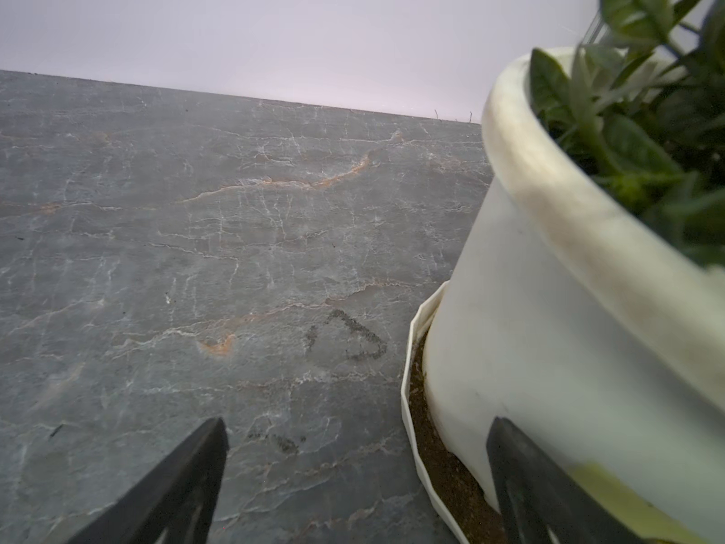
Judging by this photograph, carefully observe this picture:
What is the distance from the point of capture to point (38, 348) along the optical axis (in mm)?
164

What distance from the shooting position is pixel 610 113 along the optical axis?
7.5cm

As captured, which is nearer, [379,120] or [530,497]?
[530,497]

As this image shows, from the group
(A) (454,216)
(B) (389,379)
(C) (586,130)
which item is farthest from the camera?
(A) (454,216)

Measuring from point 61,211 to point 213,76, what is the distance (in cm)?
23.6

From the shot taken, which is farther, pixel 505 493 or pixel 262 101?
pixel 262 101

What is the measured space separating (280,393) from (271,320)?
43 millimetres

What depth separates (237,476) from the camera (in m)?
0.143

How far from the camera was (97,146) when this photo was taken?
27.5 cm

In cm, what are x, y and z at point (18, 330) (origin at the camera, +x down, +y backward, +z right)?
(3.1, -16.9, -19.3)

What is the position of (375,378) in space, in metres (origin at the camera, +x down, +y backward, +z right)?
(0.057, -0.178, 0.008)

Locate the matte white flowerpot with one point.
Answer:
(528, 329)

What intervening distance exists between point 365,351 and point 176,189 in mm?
203

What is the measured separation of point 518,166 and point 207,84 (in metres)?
0.430

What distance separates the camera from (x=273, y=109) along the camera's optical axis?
1.154 ft

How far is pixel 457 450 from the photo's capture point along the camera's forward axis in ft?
0.464

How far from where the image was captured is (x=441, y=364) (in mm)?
140

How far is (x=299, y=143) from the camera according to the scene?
31.5 centimetres
